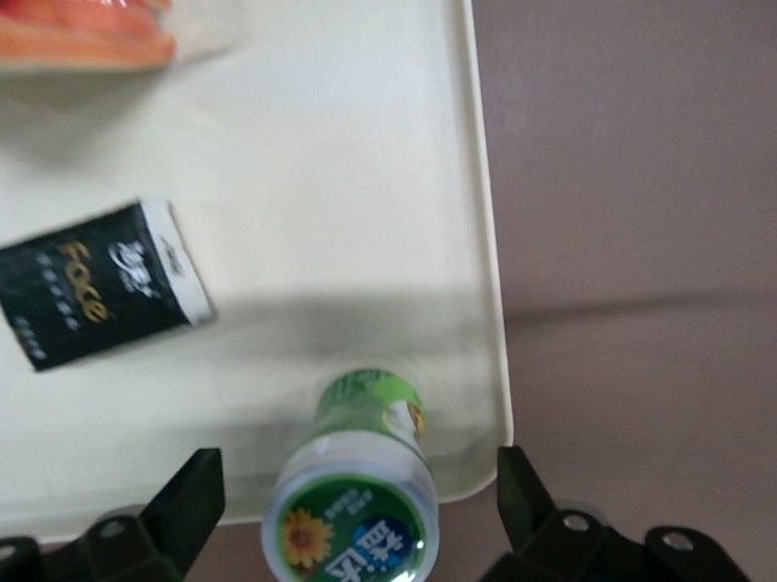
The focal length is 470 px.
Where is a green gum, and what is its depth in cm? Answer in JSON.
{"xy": [356, 486], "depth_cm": 13.5}
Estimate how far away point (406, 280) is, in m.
0.21
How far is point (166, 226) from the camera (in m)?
0.20
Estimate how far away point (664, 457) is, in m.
0.22
